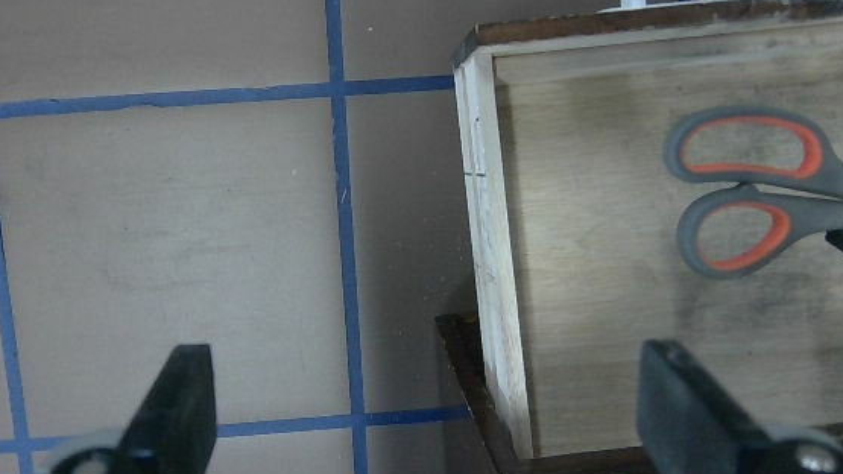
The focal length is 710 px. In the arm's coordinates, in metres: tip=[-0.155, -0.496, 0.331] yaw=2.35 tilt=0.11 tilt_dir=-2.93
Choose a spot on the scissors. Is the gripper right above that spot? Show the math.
Scissors: pixel (796, 216)
Spot straight below the gripper: (376, 177)
Gap right in the picture ≈ 0.219 m
Gap up in the picture ≈ -0.009 m
Picture right, in the arm's axes = (cos(yaw), sin(yaw)) = (cos(2.35), sin(2.35)) = (-0.703, 0.711)
Picture up, in the arm's axes = (-sin(yaw), cos(yaw)) = (-0.711, -0.703)
Move = gap right × picture right + gap up × picture up = 0.219 × (-0.703, 0.711) + (-0.009) × (-0.711, -0.703) = (-0.148, 0.162) m
New position = tip + move = (-0.155, -0.496) + (-0.148, 0.162) = (-0.303, -0.334) m
Distance to move = √((-0.148)² + 0.162²) = 0.219 m
Lined up (within 0.02 m)? 0.219 ≥ 0.02, so no
